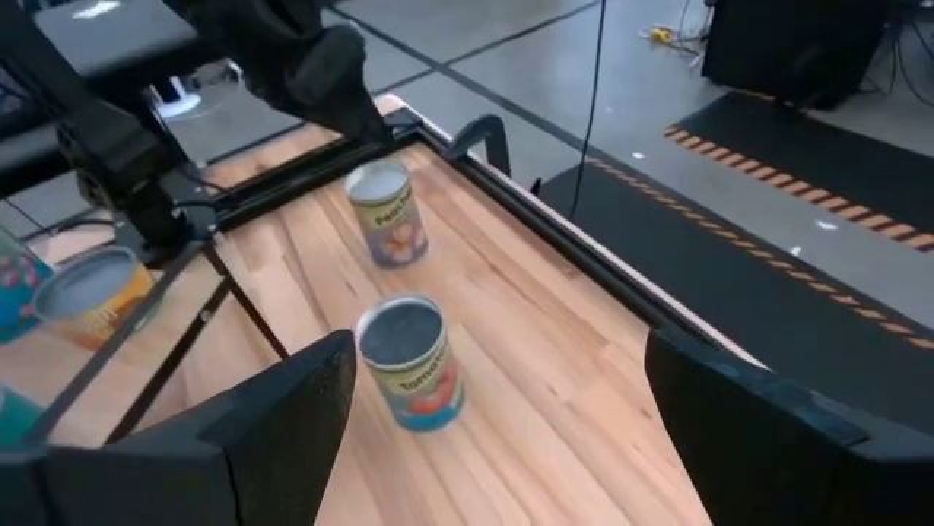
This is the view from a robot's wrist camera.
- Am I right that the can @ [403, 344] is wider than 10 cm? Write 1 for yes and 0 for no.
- 0
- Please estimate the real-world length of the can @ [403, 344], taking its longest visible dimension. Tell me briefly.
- I make the can @ [403, 344] about 11.3 cm.
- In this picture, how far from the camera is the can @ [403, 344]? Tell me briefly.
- I'd estimate 34.1 cm.
